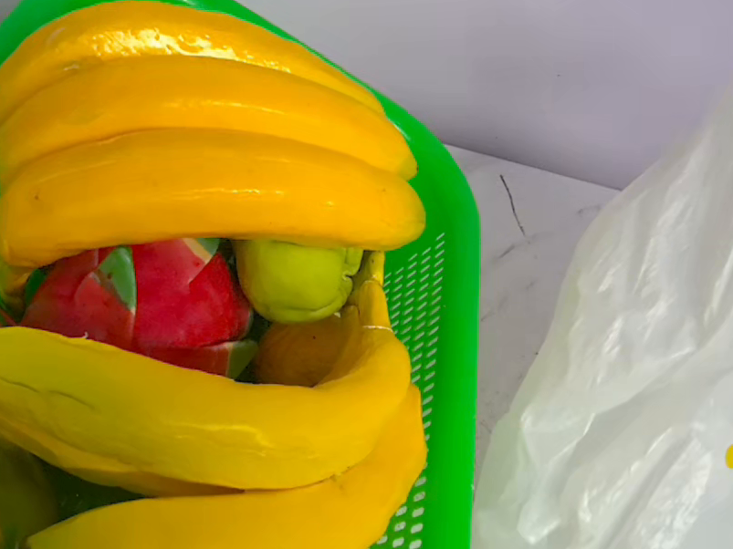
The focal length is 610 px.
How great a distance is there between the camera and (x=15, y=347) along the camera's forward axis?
177 mm

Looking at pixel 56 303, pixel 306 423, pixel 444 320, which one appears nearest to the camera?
pixel 306 423

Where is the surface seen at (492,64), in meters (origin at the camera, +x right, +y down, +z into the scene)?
(0.110, -0.172, 0.588)

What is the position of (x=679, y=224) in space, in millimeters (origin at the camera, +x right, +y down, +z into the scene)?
(134, -18, 278)

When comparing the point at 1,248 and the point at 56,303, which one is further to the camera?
the point at 56,303

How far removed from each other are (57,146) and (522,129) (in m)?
0.526

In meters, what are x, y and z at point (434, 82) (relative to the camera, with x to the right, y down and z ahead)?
(0.058, -0.157, 0.584)

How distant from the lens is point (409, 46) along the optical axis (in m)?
0.545

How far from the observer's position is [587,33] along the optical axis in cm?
59.1

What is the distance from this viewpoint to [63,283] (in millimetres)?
243

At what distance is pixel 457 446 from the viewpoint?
28.6cm

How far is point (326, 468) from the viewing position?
22.8 centimetres

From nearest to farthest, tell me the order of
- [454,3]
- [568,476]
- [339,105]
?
[339,105]
[568,476]
[454,3]

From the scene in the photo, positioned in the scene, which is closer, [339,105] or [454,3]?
[339,105]

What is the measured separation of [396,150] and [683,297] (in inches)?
5.47

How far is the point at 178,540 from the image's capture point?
0.615 ft

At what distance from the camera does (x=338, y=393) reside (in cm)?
23.5

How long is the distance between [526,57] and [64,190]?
0.478 m

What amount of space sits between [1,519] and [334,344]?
157 mm

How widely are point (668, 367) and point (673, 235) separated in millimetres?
54

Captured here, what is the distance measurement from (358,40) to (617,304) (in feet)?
1.085

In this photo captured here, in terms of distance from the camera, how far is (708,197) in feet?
0.904

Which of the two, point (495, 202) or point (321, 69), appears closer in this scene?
point (321, 69)
